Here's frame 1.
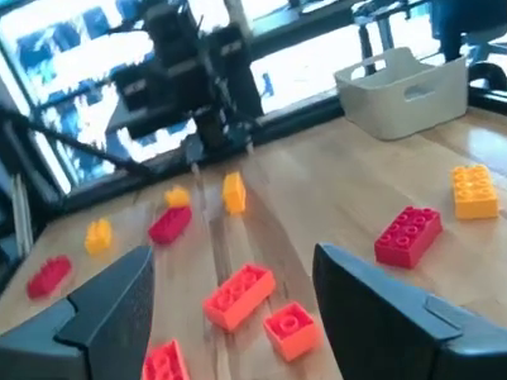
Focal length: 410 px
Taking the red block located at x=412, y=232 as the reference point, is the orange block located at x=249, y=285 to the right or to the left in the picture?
left
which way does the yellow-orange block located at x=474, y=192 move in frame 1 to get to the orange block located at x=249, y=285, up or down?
down
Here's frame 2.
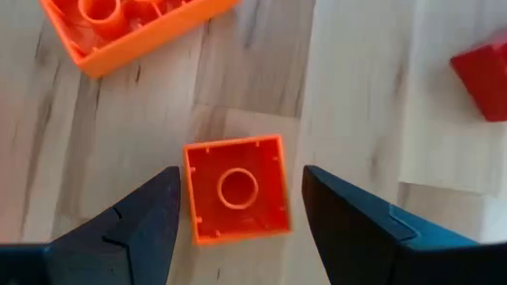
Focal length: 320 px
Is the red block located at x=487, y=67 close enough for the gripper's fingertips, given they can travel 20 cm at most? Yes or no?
Yes.
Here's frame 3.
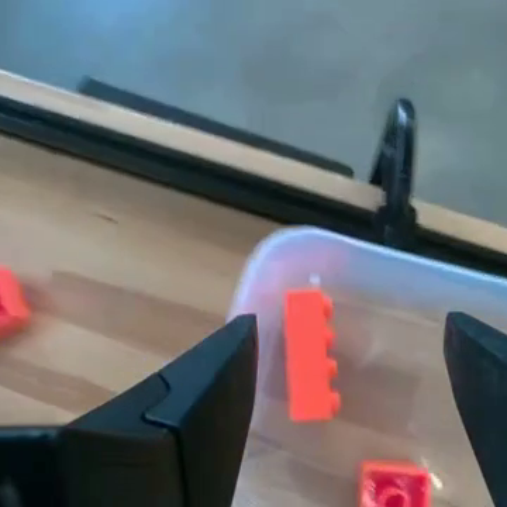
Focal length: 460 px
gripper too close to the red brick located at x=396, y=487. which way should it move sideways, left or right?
left
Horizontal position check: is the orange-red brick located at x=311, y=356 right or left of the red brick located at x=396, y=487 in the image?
left
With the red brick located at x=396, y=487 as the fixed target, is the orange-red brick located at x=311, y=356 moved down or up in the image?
down
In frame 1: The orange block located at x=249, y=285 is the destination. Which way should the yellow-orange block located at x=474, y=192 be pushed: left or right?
left
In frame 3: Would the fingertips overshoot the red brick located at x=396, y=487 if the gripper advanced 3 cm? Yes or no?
No.
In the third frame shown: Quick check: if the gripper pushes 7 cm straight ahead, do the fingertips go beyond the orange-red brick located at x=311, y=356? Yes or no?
No.
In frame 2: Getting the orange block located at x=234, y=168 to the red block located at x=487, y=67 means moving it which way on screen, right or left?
right
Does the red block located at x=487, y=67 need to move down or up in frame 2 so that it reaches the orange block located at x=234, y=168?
down
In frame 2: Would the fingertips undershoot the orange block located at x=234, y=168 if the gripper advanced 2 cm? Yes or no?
No.
